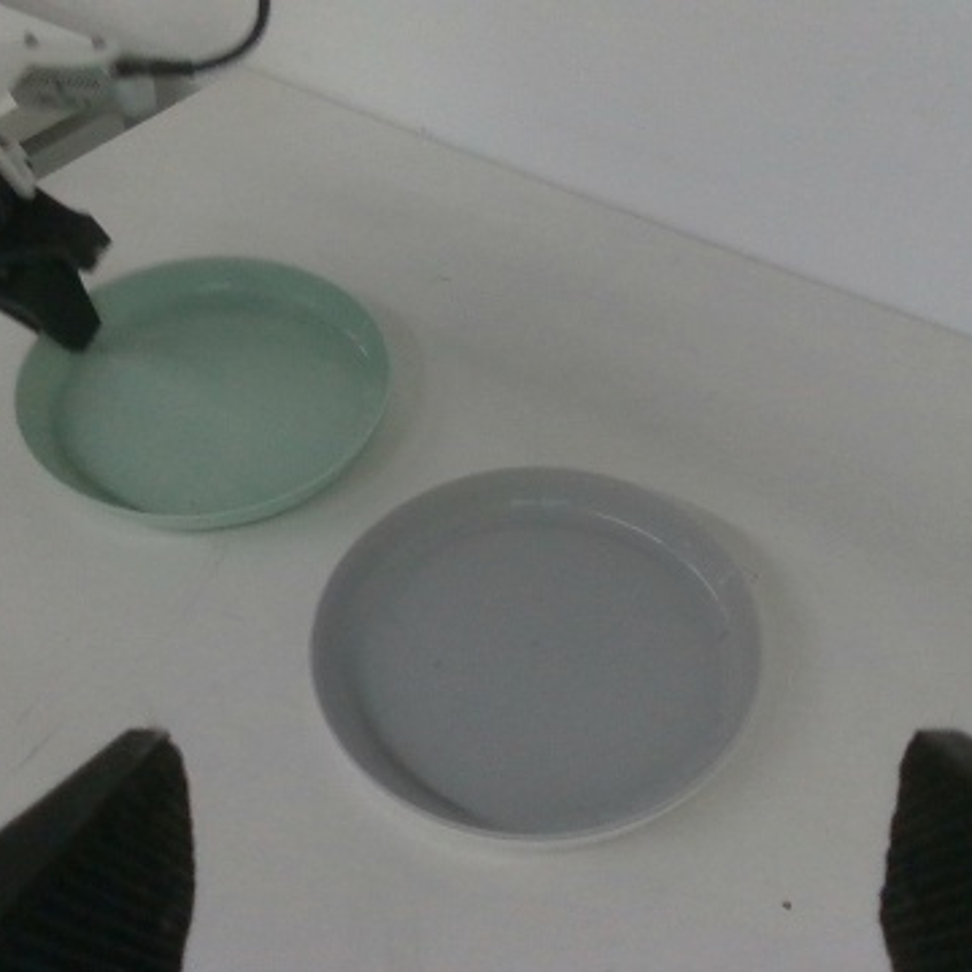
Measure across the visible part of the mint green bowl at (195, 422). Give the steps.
Actual size: about 19.2 cm
Edge pixels: (17, 394), (387, 394)
Size in pixels = 387 - 17 = 370 px
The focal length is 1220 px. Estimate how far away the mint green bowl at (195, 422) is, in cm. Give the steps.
Distance from the camera = focal length * actual size / size in pixels = 1220 * 19.2 / 370 = 63.3 cm
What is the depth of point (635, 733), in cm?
49.0
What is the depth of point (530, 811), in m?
0.471
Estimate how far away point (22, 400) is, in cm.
62.7
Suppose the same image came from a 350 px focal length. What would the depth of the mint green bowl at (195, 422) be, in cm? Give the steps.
Distance from the camera = focal length * actual size / size in pixels = 350 * 19.2 / 370 = 18.2 cm
